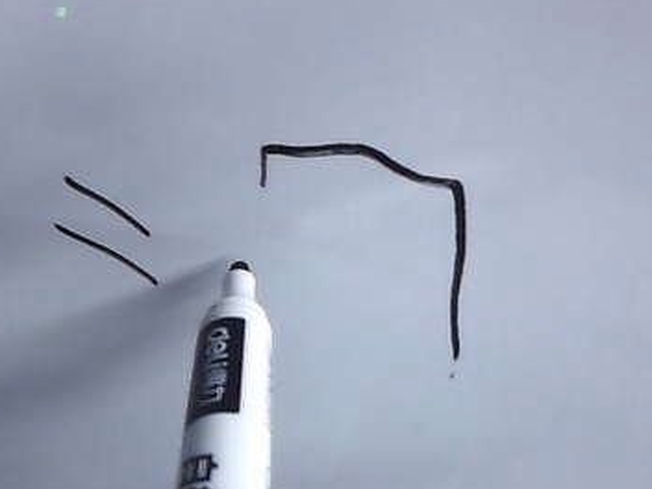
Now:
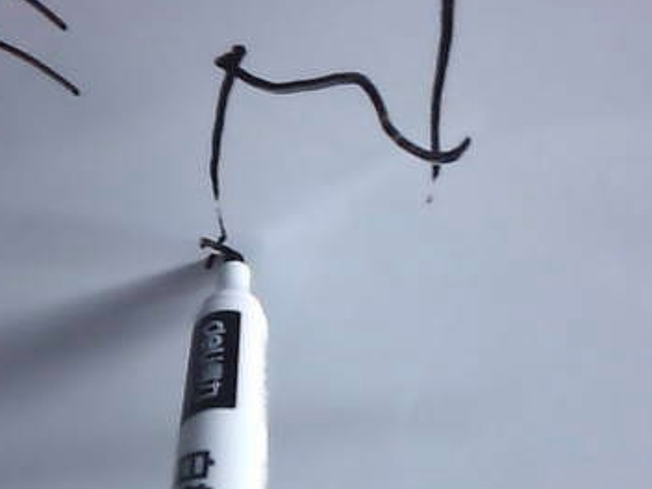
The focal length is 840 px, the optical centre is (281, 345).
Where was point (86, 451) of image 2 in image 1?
out of view
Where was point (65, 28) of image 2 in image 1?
[148, 235]
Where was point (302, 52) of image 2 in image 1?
[342, 260]
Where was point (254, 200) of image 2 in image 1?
[301, 371]
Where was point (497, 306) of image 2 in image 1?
[511, 464]
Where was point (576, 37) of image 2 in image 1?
[566, 258]
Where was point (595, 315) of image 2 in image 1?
[596, 475]
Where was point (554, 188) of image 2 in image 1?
[555, 371]
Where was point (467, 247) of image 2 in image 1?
[484, 415]
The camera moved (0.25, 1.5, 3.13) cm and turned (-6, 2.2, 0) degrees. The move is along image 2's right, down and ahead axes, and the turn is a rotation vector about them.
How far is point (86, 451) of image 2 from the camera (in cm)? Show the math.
Match in image 1: out of view, so can't triangulate
Depth by eye ≈ 24.6 cm
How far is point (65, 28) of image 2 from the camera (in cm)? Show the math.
Match in image 1: (148, 235)
Lens distortion: small
Without the rotation = (148, 235) rotated by (6, -2.2, 0) degrees = (112, 143)
Parallax in y = 143 - 28 = 115 px
Pixels from centre = 143 - 345 = -202 px
Depth = (focal length × move down - pixels from centre × move ahead) / parallax = (840 × 1.5 - (-202) × 3.13) / 115 = (1260 - (-632.26)) / 115 = 1892.26 / 115 = 16.5 cm
